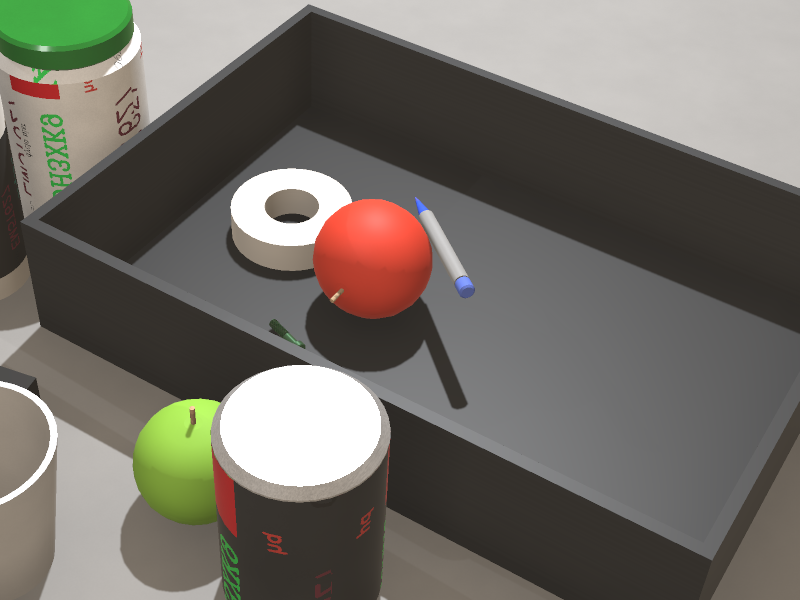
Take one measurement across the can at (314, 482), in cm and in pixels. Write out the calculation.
Physical span ≈ 7.1 cm
Opposite edges: (214, 482), (387, 482)
Apparent span = 387 − 214 = 173 px
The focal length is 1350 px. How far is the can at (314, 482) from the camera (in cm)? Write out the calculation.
Depth = focal length × physical span ÷ apparent span = 1350 × 7.1 ÷ 173 = 55.4 cm
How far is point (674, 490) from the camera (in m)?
0.675
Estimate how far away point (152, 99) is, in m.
0.903
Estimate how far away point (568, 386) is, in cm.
72.3
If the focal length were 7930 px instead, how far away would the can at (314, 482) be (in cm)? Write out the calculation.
Depth = focal length × physical span ÷ apparent span = 7930 × 7.1 ÷ 173 = 325.5 cm
